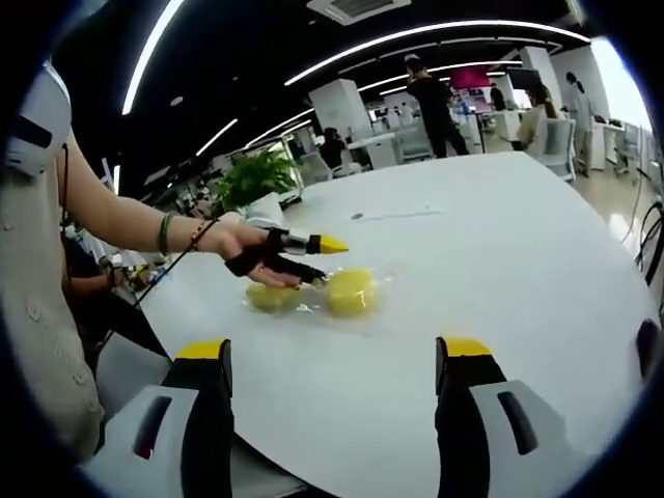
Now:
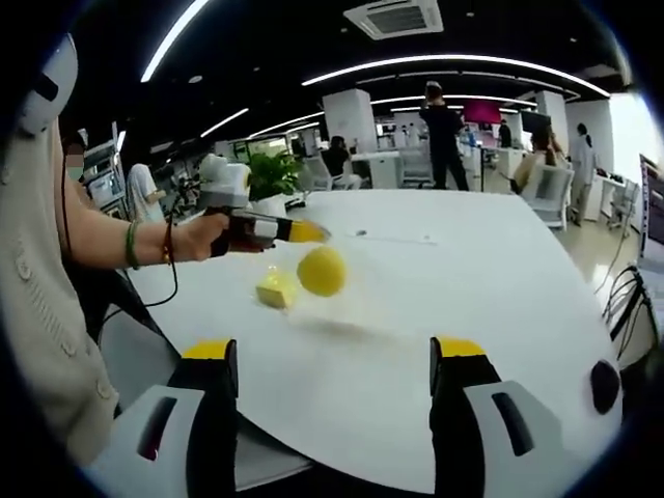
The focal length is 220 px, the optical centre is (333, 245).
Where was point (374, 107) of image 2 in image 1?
[362, 94]
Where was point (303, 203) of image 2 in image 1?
[299, 199]
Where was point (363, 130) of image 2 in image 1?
[355, 118]
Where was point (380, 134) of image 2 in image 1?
[373, 119]
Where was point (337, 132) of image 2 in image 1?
[329, 124]
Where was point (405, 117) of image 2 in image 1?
[395, 98]
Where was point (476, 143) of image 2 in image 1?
[470, 110]
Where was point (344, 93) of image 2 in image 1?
[330, 86]
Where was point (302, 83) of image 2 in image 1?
[284, 83]
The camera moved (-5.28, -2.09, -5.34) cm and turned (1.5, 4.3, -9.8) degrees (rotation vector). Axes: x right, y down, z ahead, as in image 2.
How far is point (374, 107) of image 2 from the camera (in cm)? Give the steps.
Same point in image 1: (362, 94)
Lens distortion: too large to triangulate
Estimated depth ≈ 529.8 cm
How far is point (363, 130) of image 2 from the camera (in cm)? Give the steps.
Same point in image 1: (355, 118)
Lens distortion: too large to triangulate
Estimated depth ≈ 488.9 cm
